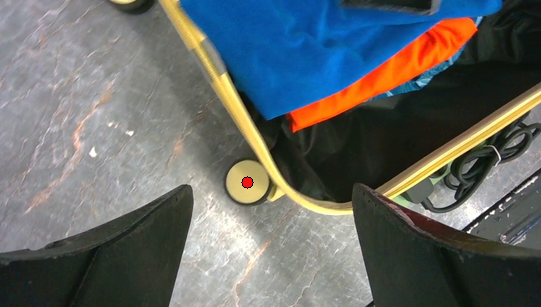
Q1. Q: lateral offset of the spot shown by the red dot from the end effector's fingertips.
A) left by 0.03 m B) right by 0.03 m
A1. A

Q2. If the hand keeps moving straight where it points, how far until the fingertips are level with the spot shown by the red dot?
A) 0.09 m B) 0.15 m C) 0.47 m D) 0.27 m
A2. A

